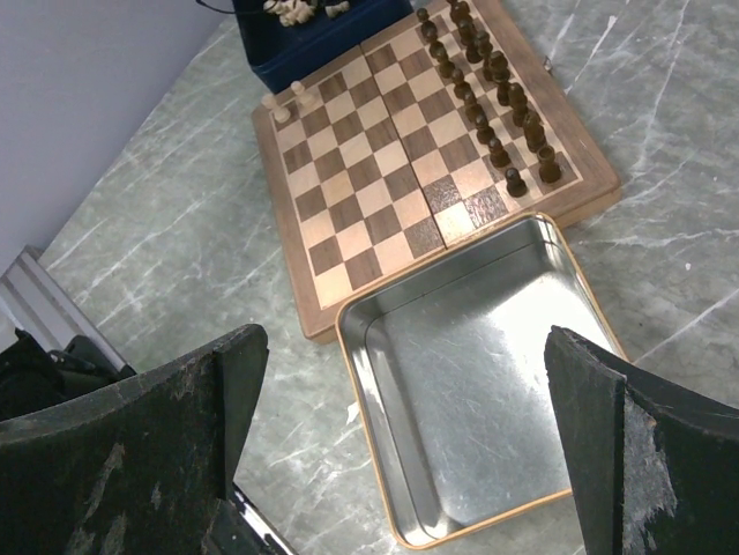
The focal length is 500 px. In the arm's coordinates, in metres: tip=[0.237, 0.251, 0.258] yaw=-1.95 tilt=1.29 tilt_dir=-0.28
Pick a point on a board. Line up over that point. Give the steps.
Board: at (385, 182)
Going straight down, the gripper lands at: (530, 427)
Gap right in the picture ≈ -0.111 m
Gap up in the picture ≈ 0.215 m
Picture right, in the arm's axes = (cos(yaw), sin(yaw)) = (cos(-1.95), sin(-1.95)) = (-0.370, -0.929)
Picture up, in the arm's axes = (-sin(yaw), cos(yaw)) = (0.929, -0.370)
Move = gap right × picture right + gap up × picture up = -0.111 × (-0.370, -0.929) + 0.215 × (0.929, -0.370) = (0.241, 0.024) m
Target = tip + move = (0.237, 0.251) + (0.241, 0.024) = (0.478, 0.275) m
Distance to move = √(0.241² + 0.024²) = 0.242 m
Already lined up (within 0.02 m)? 0.242 ≥ 0.02, so no
